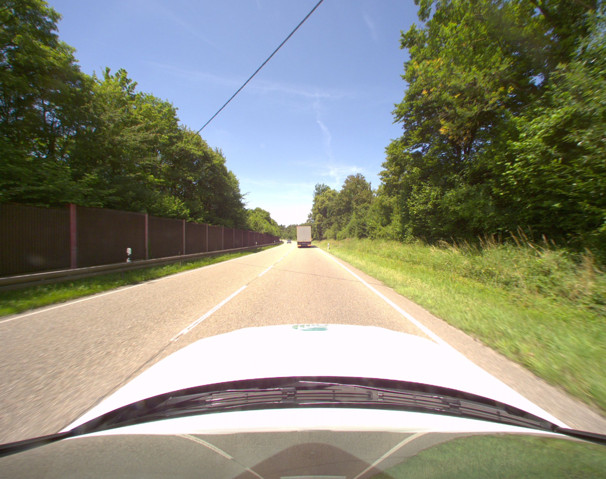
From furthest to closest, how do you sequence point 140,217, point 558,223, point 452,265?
point 140,217 > point 452,265 > point 558,223

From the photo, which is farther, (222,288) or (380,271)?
(380,271)

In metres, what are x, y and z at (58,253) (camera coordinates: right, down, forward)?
(-9.08, 0.55, 8.26)

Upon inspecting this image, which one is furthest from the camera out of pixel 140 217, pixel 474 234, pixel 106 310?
pixel 140 217

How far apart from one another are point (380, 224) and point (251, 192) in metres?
18.6

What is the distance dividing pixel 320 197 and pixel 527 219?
7280 cm

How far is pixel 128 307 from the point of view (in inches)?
212

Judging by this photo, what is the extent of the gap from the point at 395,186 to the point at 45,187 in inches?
933

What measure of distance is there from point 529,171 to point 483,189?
8.31ft

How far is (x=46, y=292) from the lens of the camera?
6.65 m

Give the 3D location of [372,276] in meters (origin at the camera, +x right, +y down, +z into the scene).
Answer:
(2.61, 1.52, 9.15)

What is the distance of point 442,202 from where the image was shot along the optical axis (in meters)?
11.1

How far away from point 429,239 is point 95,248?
18.3 meters

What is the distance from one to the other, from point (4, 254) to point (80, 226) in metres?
2.44

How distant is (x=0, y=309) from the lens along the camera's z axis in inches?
197

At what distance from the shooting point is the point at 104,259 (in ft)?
33.3

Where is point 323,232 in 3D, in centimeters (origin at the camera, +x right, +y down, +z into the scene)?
(543, -188, 7336)

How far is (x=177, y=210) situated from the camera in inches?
649

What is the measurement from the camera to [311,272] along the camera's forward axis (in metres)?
10.3

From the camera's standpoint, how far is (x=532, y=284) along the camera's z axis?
5769mm

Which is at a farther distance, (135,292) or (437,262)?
(437,262)

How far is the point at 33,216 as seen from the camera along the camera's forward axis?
749 centimetres

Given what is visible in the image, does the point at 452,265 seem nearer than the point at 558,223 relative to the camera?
No
